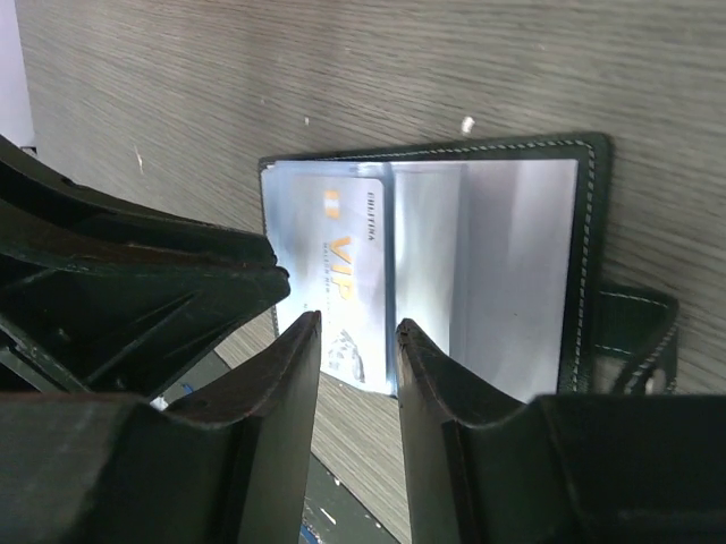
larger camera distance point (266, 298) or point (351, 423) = point (351, 423)
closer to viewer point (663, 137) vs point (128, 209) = point (663, 137)
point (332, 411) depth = 227 mm
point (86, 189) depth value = 164 mm
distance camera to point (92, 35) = 344 mm
